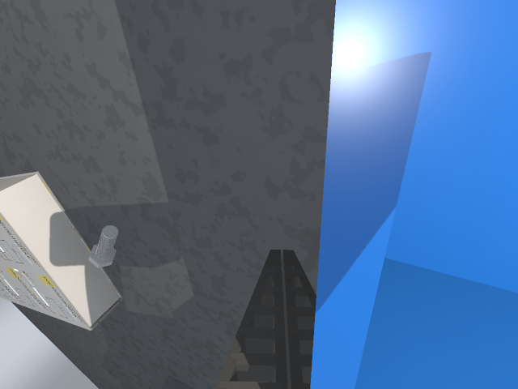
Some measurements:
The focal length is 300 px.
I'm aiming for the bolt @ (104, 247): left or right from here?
left
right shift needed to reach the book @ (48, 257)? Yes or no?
no
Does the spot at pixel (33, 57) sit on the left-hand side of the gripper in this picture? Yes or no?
yes
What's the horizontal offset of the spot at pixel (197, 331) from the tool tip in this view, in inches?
left by 2
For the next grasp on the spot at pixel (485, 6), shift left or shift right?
right
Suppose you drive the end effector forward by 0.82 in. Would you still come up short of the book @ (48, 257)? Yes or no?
yes
